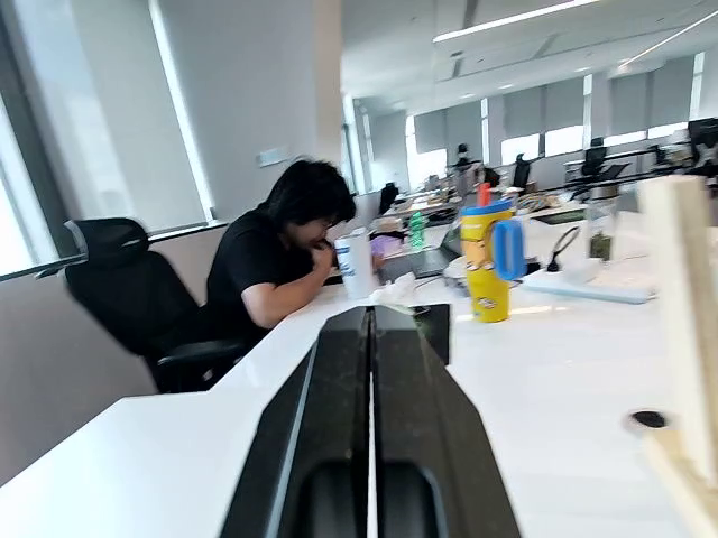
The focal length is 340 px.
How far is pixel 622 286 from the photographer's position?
24.09 inches

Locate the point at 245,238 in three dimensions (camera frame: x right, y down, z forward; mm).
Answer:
(-349, -160, 976)

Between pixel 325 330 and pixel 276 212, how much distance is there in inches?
40.48

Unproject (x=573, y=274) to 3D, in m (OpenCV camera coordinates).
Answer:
(0.397, -0.038, 0.654)

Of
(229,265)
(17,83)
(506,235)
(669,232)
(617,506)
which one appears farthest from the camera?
(17,83)

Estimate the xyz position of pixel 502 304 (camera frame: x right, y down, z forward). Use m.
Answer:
(0.244, 0.019, 0.612)

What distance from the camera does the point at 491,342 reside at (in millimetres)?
549

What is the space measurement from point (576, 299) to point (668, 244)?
0.487 meters

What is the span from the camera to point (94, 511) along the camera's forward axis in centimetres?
34.8

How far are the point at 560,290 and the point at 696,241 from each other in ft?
1.684

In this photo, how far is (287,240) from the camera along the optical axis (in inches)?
42.35

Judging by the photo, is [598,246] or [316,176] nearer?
[598,246]

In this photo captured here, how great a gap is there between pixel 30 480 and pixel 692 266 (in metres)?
0.690

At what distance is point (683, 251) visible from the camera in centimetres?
20.7

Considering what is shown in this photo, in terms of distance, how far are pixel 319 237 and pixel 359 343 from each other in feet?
3.315

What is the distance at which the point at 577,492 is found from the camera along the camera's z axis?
280 mm

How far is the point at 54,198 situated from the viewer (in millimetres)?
1554

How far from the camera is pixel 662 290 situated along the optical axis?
0.751 feet

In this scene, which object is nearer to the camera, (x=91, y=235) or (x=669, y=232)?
(x=669, y=232)

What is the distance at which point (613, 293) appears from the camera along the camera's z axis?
2.004ft

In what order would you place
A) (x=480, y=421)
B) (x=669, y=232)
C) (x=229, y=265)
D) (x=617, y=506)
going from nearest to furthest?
(x=480, y=421) < (x=669, y=232) < (x=617, y=506) < (x=229, y=265)

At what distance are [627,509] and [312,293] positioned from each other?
81.1 cm

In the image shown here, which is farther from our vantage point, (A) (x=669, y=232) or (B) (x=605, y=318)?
(B) (x=605, y=318)
